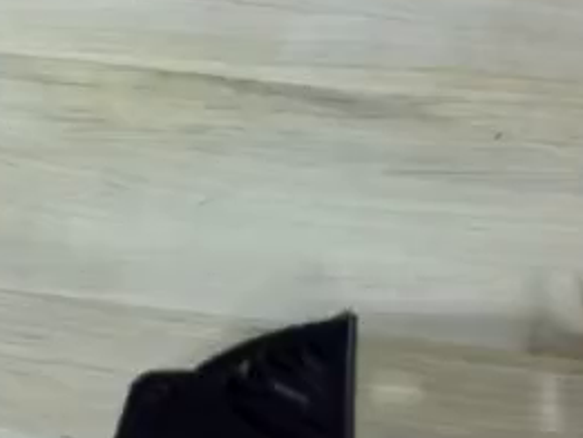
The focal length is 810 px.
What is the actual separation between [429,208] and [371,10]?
4.91 inches

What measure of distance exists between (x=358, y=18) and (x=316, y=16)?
25mm

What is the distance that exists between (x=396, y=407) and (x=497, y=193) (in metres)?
0.132

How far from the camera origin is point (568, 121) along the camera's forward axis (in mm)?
458

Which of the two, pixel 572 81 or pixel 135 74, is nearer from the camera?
pixel 572 81

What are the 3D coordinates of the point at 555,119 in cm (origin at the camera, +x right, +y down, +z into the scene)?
(15.0, -5.6, 45.9)

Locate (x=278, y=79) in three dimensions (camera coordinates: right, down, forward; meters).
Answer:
(-0.007, -0.080, 0.484)

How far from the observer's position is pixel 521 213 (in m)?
0.448

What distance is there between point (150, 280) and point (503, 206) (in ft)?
0.664

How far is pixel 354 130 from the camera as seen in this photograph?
1.544 feet

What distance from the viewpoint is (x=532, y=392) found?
425 mm

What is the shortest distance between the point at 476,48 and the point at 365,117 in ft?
0.252

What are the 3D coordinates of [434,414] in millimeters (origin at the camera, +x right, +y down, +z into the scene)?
(77, 106, 428)

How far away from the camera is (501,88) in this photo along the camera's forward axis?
1.532 feet

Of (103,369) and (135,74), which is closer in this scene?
(103,369)

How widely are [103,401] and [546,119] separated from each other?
0.294 m

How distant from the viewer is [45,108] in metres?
0.495

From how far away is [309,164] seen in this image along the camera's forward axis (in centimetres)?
46.9

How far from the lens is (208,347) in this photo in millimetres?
449

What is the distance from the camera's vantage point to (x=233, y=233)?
1.524 feet

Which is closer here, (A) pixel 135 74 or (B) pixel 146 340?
(B) pixel 146 340
